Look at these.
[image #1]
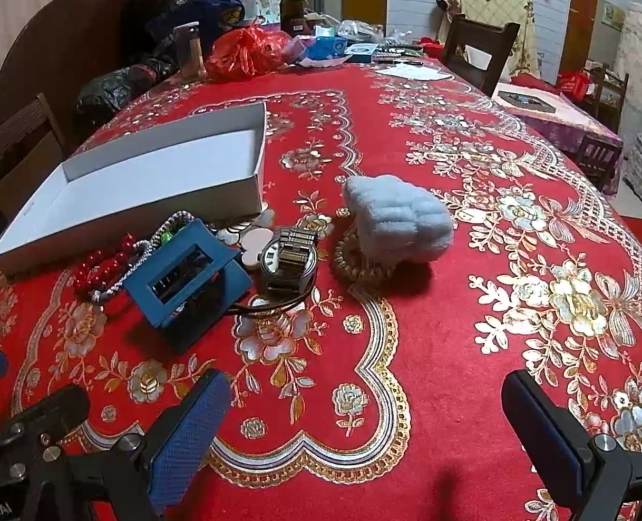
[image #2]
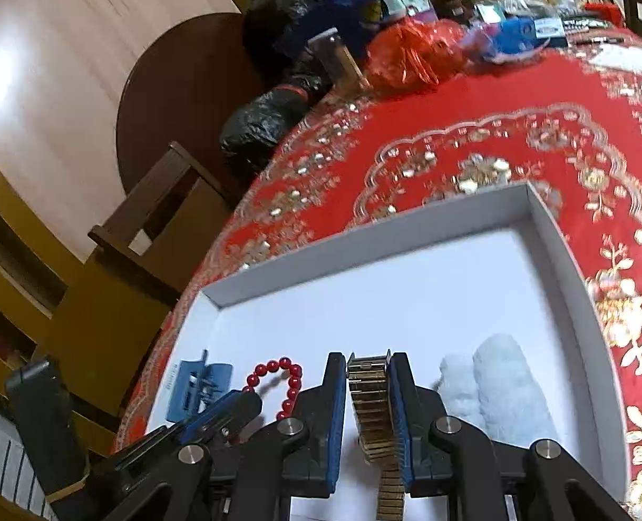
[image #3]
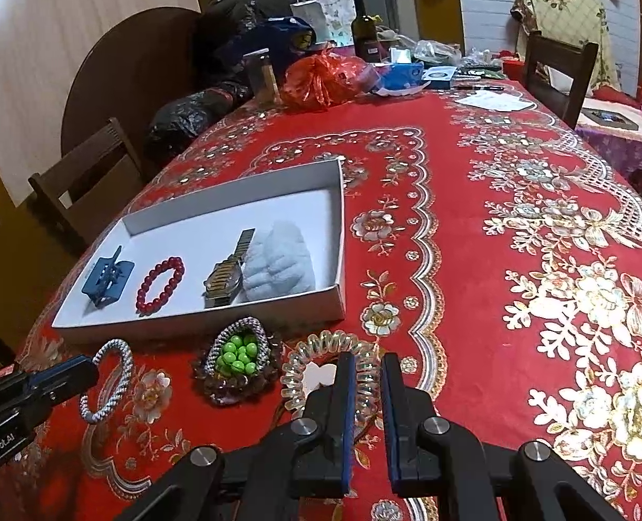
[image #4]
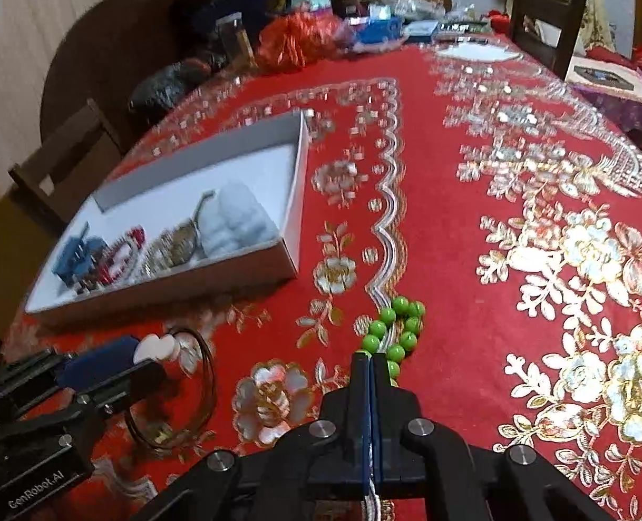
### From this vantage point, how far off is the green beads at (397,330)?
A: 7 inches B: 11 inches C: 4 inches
A

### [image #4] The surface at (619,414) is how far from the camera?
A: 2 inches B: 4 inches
B

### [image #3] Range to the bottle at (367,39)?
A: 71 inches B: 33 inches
B

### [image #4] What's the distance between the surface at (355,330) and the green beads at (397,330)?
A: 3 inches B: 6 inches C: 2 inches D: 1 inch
D

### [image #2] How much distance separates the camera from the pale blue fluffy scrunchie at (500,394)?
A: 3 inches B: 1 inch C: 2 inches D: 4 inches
D

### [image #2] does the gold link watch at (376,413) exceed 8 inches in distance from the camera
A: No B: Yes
A

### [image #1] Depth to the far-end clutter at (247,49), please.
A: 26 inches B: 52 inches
A

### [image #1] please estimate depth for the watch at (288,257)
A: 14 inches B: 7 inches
B

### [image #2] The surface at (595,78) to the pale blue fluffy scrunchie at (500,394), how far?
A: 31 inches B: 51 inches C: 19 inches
C

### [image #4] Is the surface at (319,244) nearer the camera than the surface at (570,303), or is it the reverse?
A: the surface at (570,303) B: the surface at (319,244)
A

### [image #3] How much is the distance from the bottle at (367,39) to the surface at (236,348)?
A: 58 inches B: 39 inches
B

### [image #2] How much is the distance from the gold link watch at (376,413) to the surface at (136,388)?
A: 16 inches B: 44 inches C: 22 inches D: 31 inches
A

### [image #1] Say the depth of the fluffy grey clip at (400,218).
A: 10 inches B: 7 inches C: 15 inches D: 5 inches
B

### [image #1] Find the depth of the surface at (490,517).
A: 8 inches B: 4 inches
B

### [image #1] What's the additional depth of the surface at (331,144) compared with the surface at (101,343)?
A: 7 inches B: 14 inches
A

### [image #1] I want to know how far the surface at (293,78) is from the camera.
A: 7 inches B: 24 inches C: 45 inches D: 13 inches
B

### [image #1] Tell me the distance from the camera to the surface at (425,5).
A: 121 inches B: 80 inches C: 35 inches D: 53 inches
B

